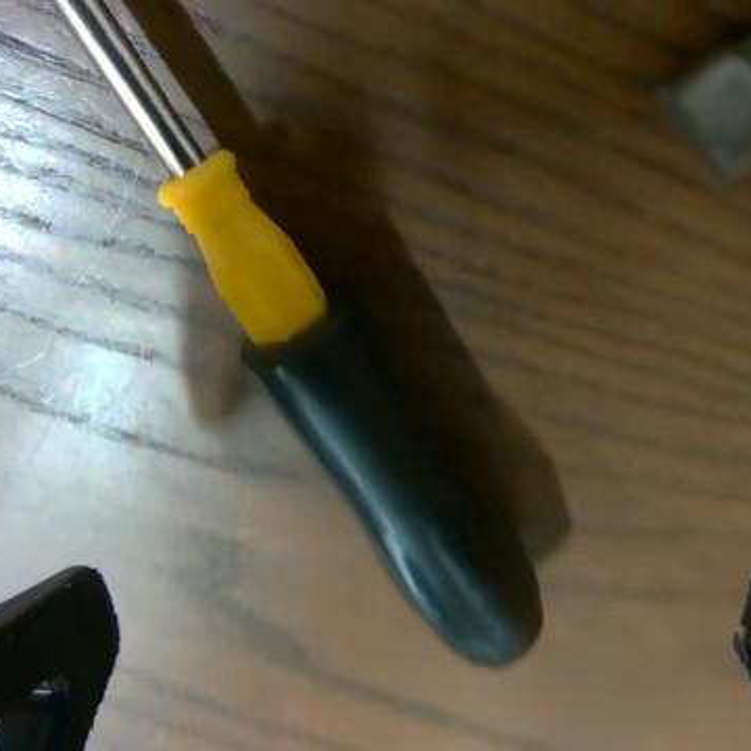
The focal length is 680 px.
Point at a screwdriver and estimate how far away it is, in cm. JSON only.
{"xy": [443, 533], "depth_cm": 10.7}
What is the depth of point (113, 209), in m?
0.094
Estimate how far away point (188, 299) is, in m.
0.102
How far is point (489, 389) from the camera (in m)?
0.114
